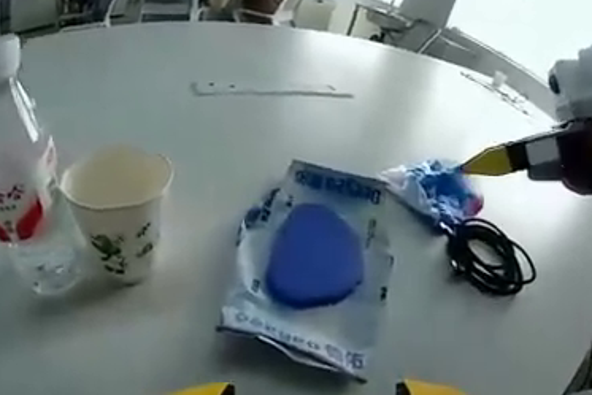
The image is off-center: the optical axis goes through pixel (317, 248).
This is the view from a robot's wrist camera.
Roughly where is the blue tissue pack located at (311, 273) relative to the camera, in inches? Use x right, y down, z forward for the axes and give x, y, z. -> (-0.1, 1.0, 10.0)
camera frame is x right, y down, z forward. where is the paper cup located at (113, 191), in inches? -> (-5.4, -1.3, 7.7)
